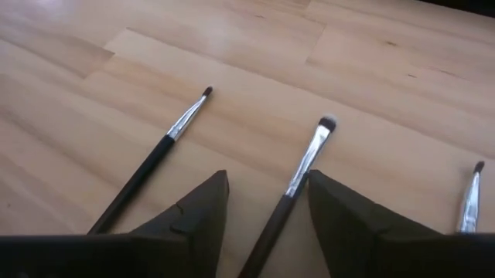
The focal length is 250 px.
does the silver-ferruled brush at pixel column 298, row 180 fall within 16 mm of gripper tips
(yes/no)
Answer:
no
